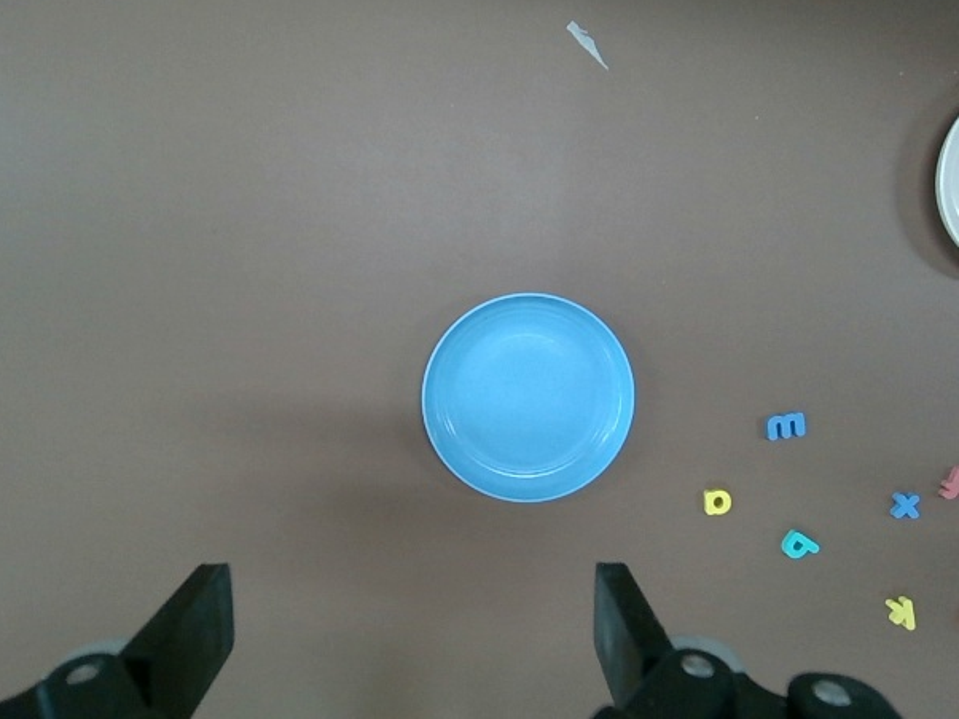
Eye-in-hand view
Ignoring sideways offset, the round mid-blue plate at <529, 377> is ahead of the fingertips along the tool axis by 17 in.
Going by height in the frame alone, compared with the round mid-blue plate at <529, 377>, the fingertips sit lower.
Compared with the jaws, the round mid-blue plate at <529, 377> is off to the right.
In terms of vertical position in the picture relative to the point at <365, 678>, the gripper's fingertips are further up.
